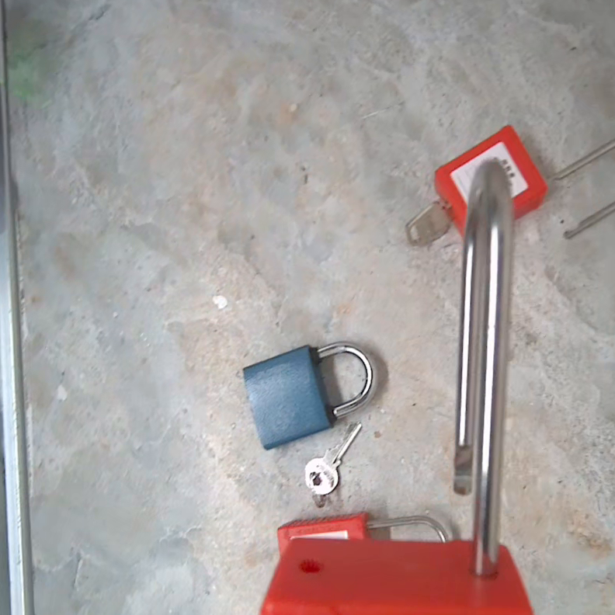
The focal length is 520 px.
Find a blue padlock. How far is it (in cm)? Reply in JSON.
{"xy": [289, 408], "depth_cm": 27.8}
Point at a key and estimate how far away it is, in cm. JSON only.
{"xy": [324, 466], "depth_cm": 28.8}
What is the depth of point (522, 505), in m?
0.273
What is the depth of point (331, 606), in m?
0.071
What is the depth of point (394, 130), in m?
0.298
